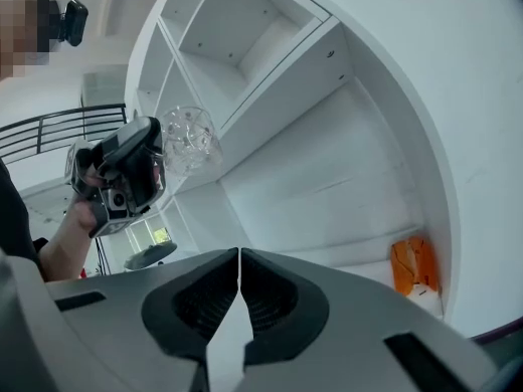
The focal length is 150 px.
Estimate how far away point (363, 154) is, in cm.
33.6
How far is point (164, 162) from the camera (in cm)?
21.5
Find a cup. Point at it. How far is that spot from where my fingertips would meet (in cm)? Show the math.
Where the fingertips would meet: at (233, 249), depth ≈ 10.7 cm
Cup: at (188, 136), depth ≈ 20.1 cm
Ahead = object depth − fingertip depth = 20.1 − 10.7 = 9.4 cm
Right of the fingertips ≈ -6.8 cm
Down from the fingertips ≈ -11.1 cm
Total distance = √(ahead² + right² + down²) = √(9.4² + (-6.8)² + (-11.1)²) = 16.1 cm
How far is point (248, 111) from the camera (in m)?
0.263
